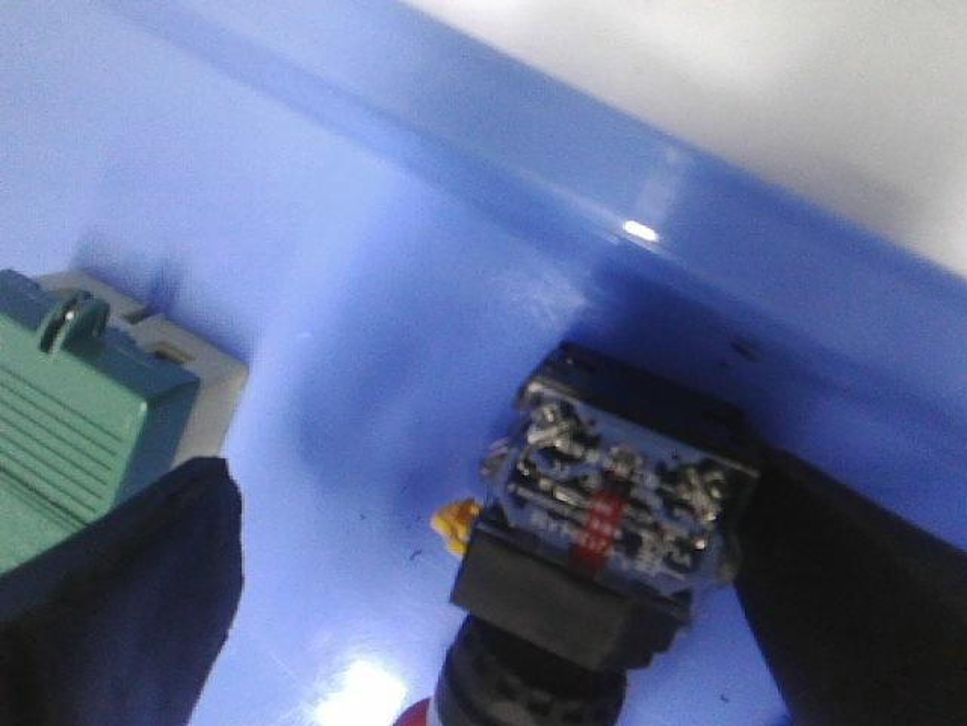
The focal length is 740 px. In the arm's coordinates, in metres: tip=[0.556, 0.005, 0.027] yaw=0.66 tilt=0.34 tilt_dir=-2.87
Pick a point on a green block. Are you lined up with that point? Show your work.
Green block: pixel (95, 412)
Where the gripper would land: (481, 544)
Gap right in the picture ~ -0.050 m
Gap up in the picture ~ 0.021 m
Picture right, in the arm's axes = (cos(yaw), sin(yaw)) = (cos(0.66), sin(0.66)) = (0.790, 0.613)
Picture up, in the arm's axes = (-sin(yaw), cos(yaw)) = (-0.613, 0.790)
Move = gap right * picture right + gap up * picture up = -0.050 * (0.790, 0.613) + 0.021 * (-0.613, 0.790) = (-0.052, -0.014) m
Target = tip + move = (0.556, 0.005) + (-0.052, -0.014) = (0.504, -0.009) m
Distance to move = sqrt((-0.052)**2 + (-0.014)**2) = 0.054 m
Lined up (within 0.02 m)? 0.054 >= 0.02, so no
